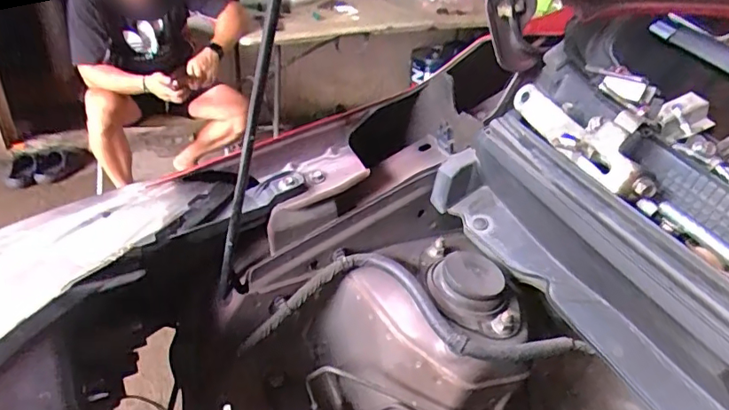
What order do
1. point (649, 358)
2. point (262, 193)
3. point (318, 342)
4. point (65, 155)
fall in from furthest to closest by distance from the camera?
point (65, 155)
point (318, 342)
point (262, 193)
point (649, 358)

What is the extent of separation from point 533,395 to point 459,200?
26.4cm

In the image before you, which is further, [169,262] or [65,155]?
[65,155]

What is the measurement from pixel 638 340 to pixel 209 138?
223.0cm

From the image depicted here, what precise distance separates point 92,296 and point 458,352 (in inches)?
11.87

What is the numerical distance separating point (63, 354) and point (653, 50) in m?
0.641

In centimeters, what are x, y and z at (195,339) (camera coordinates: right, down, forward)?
(-16.4, 13.1, 51.3)

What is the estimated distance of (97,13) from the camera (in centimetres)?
207.2

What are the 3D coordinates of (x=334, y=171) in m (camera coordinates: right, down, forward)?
(-0.030, -0.033, 0.530)

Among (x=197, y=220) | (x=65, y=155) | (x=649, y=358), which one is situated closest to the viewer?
(x=649, y=358)

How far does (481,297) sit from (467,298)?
0.013 m

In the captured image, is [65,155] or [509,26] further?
[65,155]

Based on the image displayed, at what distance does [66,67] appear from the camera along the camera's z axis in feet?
8.290

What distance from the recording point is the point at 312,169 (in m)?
0.528

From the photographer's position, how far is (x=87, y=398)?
0.374 metres

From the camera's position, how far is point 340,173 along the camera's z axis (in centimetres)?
52.1

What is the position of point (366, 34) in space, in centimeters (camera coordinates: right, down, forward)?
(0.9, -67.5, 208.5)

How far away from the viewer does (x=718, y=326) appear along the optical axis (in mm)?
303

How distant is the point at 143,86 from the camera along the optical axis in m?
1.975

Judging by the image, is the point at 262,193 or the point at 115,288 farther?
the point at 262,193

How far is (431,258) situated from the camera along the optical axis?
0.556m

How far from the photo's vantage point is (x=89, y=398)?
37.5cm

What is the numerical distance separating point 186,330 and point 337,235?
17.0 cm
